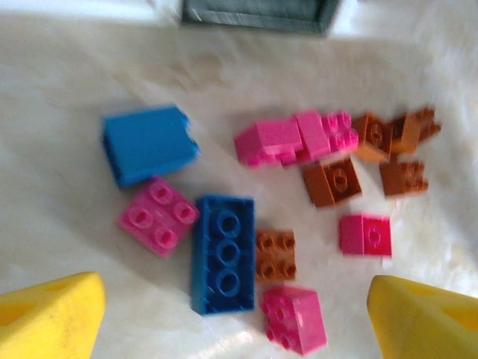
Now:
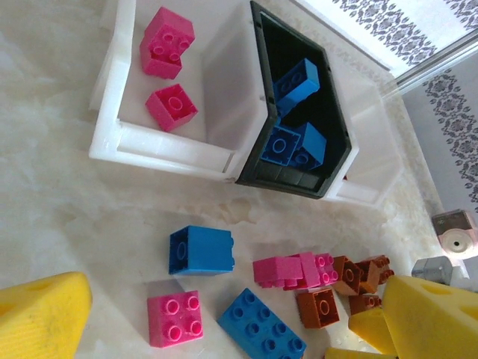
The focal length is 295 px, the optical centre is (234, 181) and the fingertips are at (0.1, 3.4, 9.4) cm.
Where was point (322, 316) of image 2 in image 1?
[338, 192]
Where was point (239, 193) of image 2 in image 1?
[198, 44]
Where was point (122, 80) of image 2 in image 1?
out of view
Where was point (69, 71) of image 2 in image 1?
out of view
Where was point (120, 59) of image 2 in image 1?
out of view
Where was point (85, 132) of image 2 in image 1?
out of view
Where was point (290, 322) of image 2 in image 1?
[295, 205]
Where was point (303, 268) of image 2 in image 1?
[303, 135]
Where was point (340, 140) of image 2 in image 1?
out of view
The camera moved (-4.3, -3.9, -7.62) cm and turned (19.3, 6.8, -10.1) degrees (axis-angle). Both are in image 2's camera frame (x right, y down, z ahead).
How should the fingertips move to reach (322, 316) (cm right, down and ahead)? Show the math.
Same point in image 1: (338, 192)
Lens distortion: small
Corrected for the turn = (338, 192) rotated by (-19.3, -6.8, 10.1) degrees = (294, 311)
Parallax in x = 294 - 322 = -28 px
Pixels from centre = 294 - 234 = 60 px
Depth = (focal length · move right - pixels from centre · move ahead) / parallax = (295 · (-4.3) - 60 · (-7.62)) / (-28) = (-1268.5 - (-457.2)) / (-28) = -811.3 / (-28) = 29.0 cm
Right of the camera ≈ 8.8 cm
Down from the camera ≈ 13.4 cm
From the fingertips = (right, down, depth) - fingertips = (8.8, 13.4, 29.0) - (0.1, 3.4, 9.4) = (8.7, 10.0, 19.6) cm
Is that point where the fingertips would close? no
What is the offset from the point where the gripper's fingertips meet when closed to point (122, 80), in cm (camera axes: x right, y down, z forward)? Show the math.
Same point in image 1: out of view, so can't triangulate
Depth ≈ 17.8 cm
Right of the camera = (x - centre x) · depth / focal length = (122 - 234) · 17.8 / 295 = -6.8 cm
Down from the camera = (y - centre y) · depth / focal length = (80 - 181) · 17.8 / 295 = -6.1 cm
From the fingertips = (right, down, depth) - fingertips = (-6.8, -6.1, 17.8) - (0.1, 3.4, 9.4) = (-6.9, -9.5, 8.4) cm
Is that point where the fingertips would close? no
